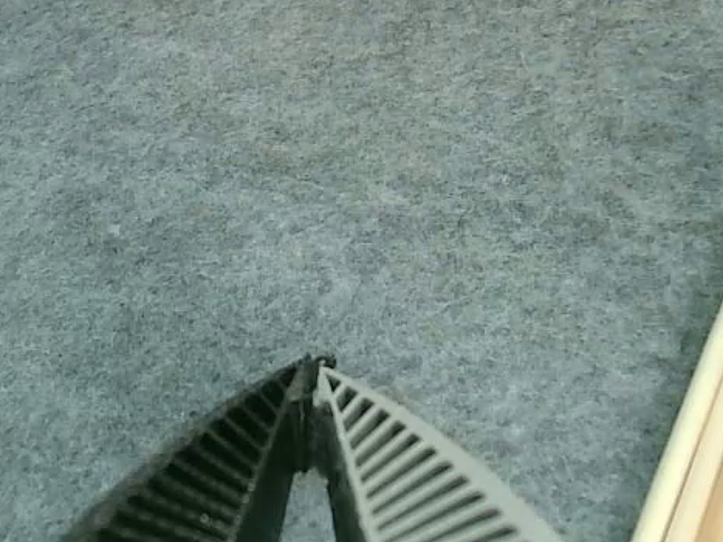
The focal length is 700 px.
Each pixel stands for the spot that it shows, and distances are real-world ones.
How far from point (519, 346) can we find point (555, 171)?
56 millimetres

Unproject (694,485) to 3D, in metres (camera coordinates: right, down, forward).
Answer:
(0.071, 0.046, 0.152)

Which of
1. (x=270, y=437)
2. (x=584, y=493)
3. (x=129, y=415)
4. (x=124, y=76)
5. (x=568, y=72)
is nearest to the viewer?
(x=270, y=437)

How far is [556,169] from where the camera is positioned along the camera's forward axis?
20.5 centimetres

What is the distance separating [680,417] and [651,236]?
51 millimetres

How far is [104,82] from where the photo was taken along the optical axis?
0.832ft

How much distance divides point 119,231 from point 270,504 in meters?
0.136

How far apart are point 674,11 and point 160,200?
0.175 m

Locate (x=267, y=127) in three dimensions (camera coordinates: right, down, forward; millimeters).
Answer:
(-31, -48, 230)

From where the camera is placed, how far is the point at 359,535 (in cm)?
9.2

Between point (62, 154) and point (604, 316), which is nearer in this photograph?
point (604, 316)

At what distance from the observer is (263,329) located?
194mm

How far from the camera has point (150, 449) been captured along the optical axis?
0.594 feet

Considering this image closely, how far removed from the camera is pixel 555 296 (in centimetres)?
18.5

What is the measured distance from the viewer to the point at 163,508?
0.092 m

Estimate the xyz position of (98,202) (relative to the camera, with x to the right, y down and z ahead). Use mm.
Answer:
(-86, -23, 226)

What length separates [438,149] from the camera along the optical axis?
21.5 centimetres

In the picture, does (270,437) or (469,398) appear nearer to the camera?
(270,437)

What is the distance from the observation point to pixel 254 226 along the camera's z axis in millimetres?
211

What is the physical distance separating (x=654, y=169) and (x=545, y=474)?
9.2 cm

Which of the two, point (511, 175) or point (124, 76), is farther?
point (124, 76)

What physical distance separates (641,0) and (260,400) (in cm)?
19.0

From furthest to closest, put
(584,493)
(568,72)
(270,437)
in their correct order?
1. (568,72)
2. (584,493)
3. (270,437)
